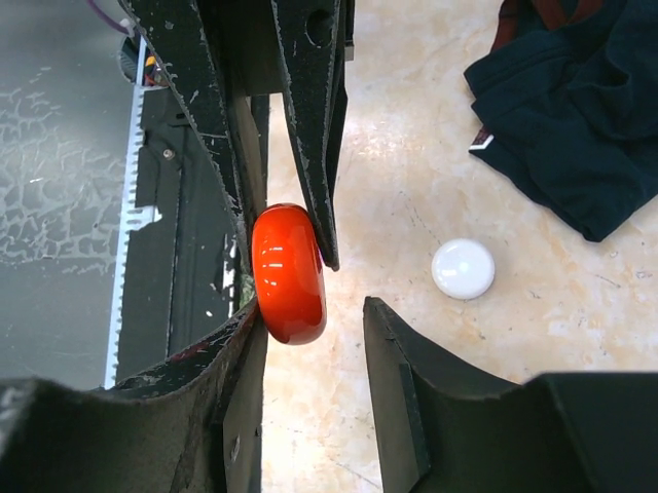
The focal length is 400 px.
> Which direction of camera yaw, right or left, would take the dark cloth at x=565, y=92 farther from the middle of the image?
left
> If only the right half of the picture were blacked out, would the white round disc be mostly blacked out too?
yes
